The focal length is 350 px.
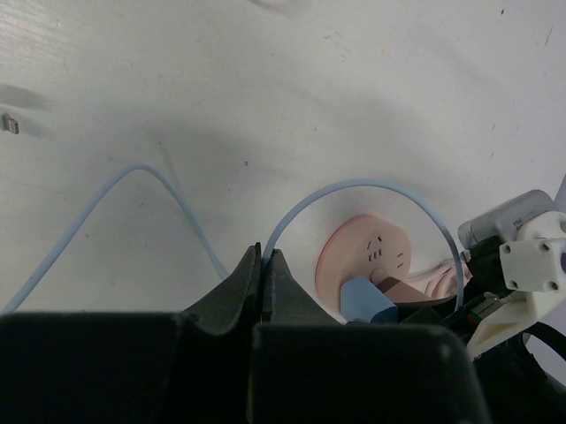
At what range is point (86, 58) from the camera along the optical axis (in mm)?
177

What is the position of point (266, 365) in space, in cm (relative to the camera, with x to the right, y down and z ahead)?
(-0.1, 1.4, 3.2)

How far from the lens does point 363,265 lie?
1.000 feet

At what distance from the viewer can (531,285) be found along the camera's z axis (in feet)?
0.482

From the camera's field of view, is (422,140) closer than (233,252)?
No

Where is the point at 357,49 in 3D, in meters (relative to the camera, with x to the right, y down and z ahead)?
(0.059, -0.129, 0.269)

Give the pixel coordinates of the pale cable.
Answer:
[371, 184]

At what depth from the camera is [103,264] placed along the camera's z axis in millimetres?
213

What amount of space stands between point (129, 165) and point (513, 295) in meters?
0.216

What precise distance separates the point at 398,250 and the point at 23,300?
290 mm

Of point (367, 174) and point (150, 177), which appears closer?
point (150, 177)

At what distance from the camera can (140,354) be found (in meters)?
0.032

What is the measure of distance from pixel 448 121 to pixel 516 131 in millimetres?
155

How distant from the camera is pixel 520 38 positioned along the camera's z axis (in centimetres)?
38.6

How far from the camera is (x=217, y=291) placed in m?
0.095

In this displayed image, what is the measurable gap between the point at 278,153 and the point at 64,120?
136 mm

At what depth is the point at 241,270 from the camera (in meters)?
0.112

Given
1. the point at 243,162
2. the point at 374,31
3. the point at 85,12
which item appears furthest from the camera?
the point at 374,31
